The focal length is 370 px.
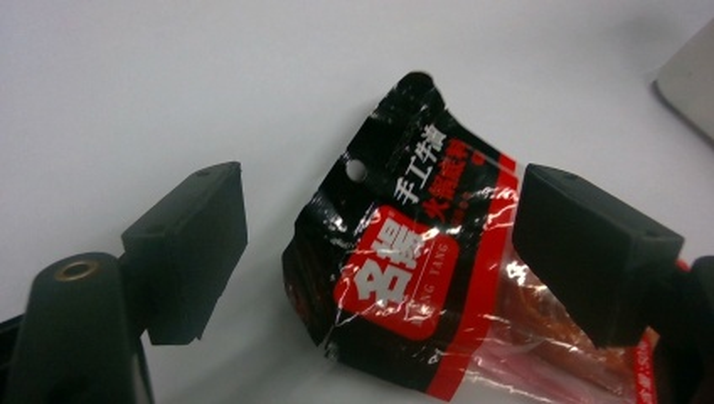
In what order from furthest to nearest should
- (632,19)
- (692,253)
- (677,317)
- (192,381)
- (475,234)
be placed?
(632,19)
(692,253)
(475,234)
(192,381)
(677,317)

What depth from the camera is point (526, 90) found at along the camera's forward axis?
0.209 metres

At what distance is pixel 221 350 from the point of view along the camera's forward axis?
0.349ft

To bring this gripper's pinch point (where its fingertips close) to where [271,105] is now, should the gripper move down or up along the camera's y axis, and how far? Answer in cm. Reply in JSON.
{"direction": "up", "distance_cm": 3.7}

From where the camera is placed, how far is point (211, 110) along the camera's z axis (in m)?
0.147

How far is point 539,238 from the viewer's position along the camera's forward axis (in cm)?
9.3

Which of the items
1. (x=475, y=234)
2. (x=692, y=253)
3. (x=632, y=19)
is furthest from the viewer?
(x=632, y=19)

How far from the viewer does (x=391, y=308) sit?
109 millimetres

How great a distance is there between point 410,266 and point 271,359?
5.1 cm

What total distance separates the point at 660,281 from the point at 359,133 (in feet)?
0.325

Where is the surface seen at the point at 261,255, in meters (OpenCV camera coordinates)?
(-0.032, 0.018, 0.124)

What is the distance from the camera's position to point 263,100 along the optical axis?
0.513ft

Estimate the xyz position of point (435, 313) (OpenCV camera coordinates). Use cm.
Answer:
(2.4, 3.4, 11.1)

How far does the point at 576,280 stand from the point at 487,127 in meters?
0.118

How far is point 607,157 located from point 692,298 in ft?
0.532

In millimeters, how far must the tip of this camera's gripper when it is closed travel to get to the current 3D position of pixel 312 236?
24

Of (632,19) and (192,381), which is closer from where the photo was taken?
(192,381)

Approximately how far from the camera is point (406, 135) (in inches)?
5.89

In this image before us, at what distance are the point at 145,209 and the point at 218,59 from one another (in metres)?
0.077

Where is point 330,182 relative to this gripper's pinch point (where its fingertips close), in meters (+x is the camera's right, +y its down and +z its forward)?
(-0.014, -0.002, 0.019)

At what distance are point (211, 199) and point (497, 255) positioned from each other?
0.097 metres

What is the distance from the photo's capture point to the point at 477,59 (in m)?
0.211

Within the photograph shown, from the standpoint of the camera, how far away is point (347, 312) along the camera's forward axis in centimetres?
10.7

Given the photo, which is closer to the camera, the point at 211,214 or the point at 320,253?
the point at 211,214

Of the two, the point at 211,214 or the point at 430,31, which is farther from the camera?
the point at 430,31

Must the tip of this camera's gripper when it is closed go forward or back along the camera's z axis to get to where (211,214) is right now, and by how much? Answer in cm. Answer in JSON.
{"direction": "back", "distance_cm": 2.5}

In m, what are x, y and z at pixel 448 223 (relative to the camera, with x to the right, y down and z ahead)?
(0.034, 0.008, 0.135)
